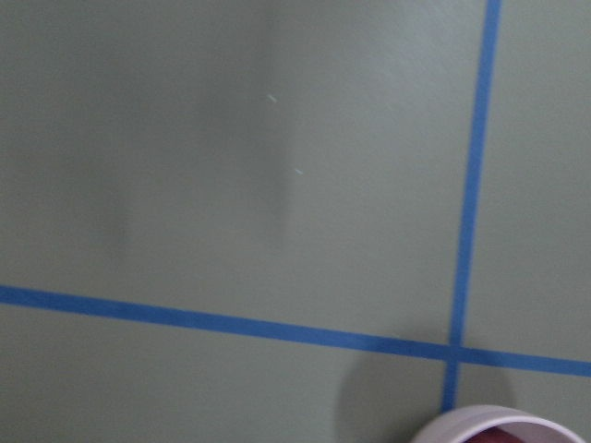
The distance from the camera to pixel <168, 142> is 26.3 cm.
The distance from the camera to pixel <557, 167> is 29.4 cm.
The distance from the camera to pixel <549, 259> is 29.5 cm.
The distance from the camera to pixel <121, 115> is 26.0 cm.
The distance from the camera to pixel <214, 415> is 27.0 cm.
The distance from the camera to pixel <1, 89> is 25.2 cm.
